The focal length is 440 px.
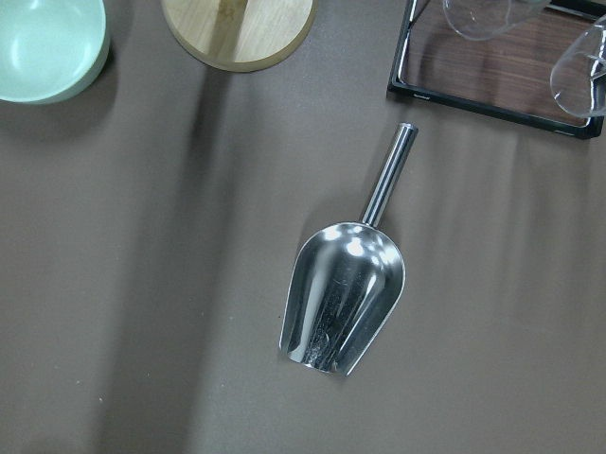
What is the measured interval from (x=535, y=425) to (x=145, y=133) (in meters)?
0.473

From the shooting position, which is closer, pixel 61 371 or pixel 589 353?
pixel 61 371

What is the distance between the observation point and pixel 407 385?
16.66 inches

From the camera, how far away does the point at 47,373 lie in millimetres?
406

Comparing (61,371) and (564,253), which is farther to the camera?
(564,253)

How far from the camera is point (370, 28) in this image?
433 millimetres

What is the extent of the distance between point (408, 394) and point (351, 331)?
0.300 ft

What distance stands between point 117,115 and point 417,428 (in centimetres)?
41.6

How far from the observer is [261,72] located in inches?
16.76

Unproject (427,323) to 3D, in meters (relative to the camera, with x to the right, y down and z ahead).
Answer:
(0.120, 0.096, 0.426)

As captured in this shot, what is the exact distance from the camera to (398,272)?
1.258ft

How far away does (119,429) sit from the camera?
408mm

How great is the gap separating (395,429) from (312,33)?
1.290 feet

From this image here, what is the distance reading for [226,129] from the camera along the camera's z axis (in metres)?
0.422

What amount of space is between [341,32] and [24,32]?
297mm

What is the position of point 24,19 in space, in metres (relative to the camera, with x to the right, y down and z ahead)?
(-0.257, -0.190, 0.399)

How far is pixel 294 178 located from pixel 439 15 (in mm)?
215

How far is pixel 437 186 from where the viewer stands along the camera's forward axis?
1.413 ft

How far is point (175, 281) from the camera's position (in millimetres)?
415

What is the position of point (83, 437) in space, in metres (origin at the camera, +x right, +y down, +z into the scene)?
(-0.205, 0.197, 0.406)
